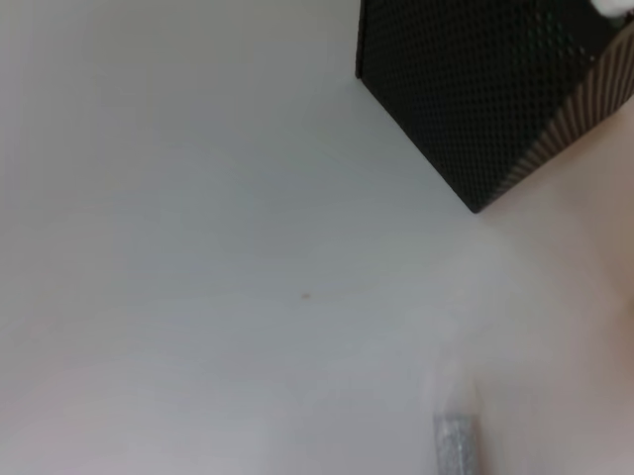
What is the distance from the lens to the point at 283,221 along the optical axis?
21.3 cm

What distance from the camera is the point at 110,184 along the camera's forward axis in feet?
0.710

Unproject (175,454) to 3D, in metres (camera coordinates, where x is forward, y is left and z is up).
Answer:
(0.190, 0.047, -0.068)

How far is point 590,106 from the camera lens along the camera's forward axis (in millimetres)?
166

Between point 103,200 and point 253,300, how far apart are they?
0.065 metres

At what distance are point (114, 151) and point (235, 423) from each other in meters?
0.106

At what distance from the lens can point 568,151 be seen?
0.219m

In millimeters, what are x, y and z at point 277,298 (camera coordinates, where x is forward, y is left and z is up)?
(205, 16, -20)

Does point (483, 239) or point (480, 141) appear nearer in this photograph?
point (480, 141)

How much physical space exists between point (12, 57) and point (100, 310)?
4.19 inches

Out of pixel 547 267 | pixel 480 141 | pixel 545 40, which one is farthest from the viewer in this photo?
pixel 547 267

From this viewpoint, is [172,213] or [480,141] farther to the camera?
[172,213]

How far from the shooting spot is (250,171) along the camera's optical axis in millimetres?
218

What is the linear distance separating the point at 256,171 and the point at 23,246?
0.084 metres

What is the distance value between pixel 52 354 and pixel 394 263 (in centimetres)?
11.8

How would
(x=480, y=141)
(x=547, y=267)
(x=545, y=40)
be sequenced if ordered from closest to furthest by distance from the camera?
(x=545, y=40) < (x=480, y=141) < (x=547, y=267)

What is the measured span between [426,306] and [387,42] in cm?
8.7

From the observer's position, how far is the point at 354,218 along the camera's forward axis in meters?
0.213

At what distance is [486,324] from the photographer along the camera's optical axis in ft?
0.663

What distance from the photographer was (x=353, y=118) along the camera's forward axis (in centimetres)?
22.4

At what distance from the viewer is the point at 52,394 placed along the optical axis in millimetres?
196

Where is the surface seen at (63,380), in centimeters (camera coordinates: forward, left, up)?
(19.7, 8.4, -4.6)

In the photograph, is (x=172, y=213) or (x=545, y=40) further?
(x=172, y=213)
